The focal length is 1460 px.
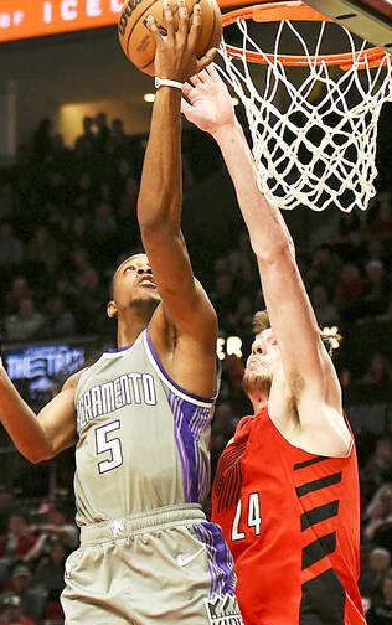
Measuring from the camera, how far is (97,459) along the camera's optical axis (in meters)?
3.97

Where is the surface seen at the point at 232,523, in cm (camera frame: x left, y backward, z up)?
(-11, -442, -64)

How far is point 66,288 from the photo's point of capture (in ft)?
60.2

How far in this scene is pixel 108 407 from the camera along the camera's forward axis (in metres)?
4.05

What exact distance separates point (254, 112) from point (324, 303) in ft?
34.2

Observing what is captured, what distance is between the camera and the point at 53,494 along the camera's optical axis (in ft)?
52.0

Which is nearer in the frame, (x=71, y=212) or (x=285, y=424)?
(x=285, y=424)

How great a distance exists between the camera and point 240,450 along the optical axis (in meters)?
4.52

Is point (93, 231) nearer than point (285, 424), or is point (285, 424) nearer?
point (285, 424)

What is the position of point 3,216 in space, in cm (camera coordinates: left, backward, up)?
(267, -2029, 133)

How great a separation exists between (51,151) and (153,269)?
16989 mm

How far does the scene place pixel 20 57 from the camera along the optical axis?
21.4 m

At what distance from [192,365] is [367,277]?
11.9 meters

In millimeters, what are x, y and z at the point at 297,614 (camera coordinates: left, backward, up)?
(-292, -4190, -872)

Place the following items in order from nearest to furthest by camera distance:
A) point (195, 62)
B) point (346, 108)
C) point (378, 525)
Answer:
point (195, 62)
point (346, 108)
point (378, 525)

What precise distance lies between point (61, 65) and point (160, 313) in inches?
700

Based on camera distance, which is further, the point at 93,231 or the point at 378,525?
the point at 93,231

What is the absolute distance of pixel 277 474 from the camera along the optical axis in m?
4.34

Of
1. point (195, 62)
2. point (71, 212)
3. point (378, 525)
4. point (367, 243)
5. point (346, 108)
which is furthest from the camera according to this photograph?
point (71, 212)

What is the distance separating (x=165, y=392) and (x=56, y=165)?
657 inches

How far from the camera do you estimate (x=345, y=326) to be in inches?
593

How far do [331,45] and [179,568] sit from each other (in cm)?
253

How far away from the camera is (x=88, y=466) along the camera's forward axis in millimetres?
3993
